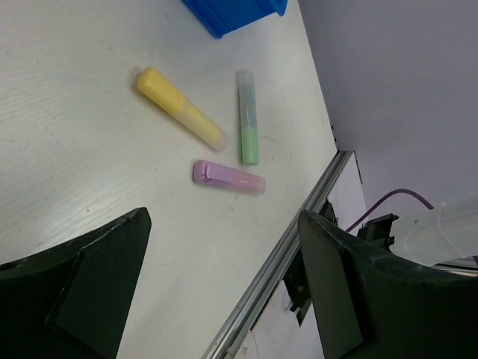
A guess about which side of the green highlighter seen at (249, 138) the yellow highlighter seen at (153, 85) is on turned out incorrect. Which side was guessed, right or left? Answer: right
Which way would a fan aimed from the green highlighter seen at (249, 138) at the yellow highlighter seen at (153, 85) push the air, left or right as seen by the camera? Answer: left
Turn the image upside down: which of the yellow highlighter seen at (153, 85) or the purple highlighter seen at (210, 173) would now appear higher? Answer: the purple highlighter
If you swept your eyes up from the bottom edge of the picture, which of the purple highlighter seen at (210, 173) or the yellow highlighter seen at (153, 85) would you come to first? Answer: the purple highlighter
